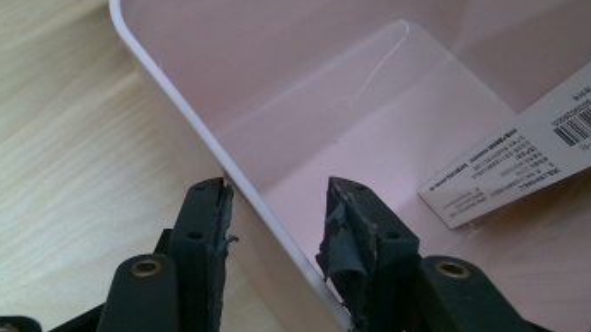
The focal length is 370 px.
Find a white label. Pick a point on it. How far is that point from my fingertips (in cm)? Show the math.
Where the fingertips would meet: at (275, 215), depth ≈ 11.4 cm
White label: at (543, 147), depth ≈ 15.3 cm
Forward = object depth - fingertip depth = 15.3 - 11.4 = 3.9 cm
Right of the fingertips ≈ 11.5 cm
Down from the fingertips ≈ -2.6 cm
Total distance = sqrt(forward^2 + right^2 + down^2) = sqrt(3.9^2 + 11.5^2 + (-2.6)^2) = 12.4 cm
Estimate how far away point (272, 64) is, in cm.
21.7
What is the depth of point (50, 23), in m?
0.256
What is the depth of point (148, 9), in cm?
11.9
